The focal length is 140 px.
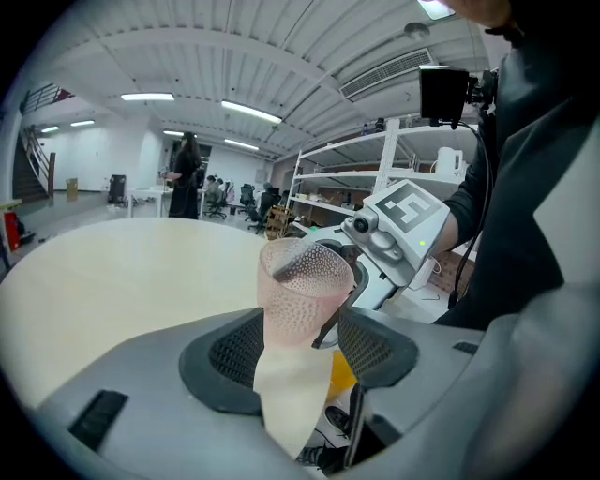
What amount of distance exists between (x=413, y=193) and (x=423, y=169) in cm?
196.1

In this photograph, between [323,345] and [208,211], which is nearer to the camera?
[323,345]

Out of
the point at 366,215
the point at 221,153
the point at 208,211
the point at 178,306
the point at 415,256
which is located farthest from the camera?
the point at 221,153

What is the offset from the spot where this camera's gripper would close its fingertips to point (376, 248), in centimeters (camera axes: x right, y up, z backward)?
(7.1, 4.2, -2.6)

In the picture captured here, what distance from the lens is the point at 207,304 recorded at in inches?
9.70

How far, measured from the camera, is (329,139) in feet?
9.56

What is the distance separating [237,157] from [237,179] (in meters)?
0.98

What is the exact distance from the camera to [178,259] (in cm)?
35.1

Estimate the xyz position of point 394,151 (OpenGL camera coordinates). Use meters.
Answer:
(0.865, 0.797, -1.047)

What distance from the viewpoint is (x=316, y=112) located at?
7.946 feet

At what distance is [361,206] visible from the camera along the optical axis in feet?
4.73

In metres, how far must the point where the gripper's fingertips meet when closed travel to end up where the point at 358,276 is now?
0.07

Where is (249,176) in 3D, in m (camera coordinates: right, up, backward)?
(-2.148, 2.591, -5.553)

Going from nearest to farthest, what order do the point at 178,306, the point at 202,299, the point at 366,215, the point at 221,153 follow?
the point at 366,215, the point at 178,306, the point at 202,299, the point at 221,153

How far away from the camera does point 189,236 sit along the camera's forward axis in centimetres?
51.2

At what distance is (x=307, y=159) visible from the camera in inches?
108.17

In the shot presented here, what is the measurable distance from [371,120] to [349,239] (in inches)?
108.70

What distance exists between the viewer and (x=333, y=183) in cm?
231.3

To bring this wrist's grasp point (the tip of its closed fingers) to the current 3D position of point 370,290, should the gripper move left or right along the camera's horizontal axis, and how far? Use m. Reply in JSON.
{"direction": "right", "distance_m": 0.060}

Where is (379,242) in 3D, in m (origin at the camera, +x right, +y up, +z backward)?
(0.081, -0.005, -0.135)

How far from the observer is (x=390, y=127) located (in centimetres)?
103.5

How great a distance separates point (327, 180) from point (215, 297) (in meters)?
2.27

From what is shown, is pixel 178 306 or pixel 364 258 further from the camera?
pixel 178 306

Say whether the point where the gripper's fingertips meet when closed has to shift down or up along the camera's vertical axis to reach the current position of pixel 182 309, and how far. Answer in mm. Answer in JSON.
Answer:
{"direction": "down", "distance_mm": 86}

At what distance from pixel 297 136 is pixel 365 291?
468.8 centimetres

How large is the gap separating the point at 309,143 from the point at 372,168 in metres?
2.45

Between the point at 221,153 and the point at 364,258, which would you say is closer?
the point at 364,258
